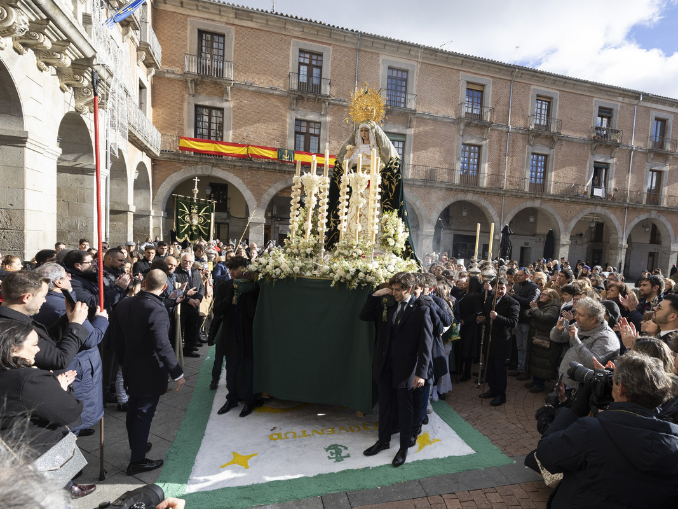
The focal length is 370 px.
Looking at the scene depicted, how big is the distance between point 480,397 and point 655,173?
91.2 ft

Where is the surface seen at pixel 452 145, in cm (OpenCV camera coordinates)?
(642, -614, 2060)

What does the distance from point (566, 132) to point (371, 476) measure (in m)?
24.9

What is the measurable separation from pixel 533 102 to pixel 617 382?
23918 mm

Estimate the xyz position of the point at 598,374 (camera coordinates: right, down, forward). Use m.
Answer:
(1.53, 0.71, 2.13)

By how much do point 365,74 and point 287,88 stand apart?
4.14 metres

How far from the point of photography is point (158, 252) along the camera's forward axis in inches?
292

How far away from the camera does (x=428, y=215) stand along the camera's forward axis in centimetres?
2004

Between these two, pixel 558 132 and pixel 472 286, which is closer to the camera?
pixel 472 286

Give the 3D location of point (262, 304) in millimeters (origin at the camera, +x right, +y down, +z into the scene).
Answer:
(-927, 609, 4527)

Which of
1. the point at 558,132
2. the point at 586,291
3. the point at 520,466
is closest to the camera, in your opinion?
the point at 520,466

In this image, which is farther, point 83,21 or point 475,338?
point 83,21

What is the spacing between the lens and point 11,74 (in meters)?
5.24

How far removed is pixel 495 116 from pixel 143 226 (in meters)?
19.3

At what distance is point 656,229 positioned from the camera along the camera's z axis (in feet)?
84.8

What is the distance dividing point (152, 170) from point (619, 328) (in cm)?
1777

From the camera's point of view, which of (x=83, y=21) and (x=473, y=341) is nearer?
(x=473, y=341)

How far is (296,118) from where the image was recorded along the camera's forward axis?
18.5 metres

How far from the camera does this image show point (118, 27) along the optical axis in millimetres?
11289

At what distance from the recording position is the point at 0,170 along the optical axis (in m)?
5.59

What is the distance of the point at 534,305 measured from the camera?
226 inches

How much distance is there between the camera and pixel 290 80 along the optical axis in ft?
59.1

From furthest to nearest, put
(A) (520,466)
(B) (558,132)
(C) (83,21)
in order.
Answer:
(B) (558,132) > (C) (83,21) > (A) (520,466)
